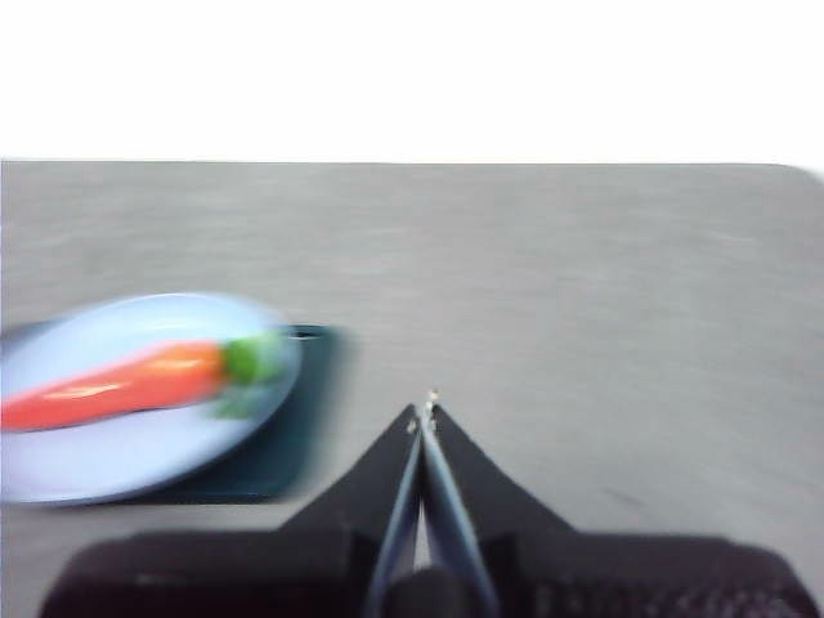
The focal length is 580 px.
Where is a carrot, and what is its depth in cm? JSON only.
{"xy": [182, 372], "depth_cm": 36.8}
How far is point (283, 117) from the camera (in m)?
0.74
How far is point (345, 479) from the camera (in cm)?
9.3
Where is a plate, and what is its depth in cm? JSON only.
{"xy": [124, 456], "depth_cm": 35.3}
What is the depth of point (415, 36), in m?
0.68
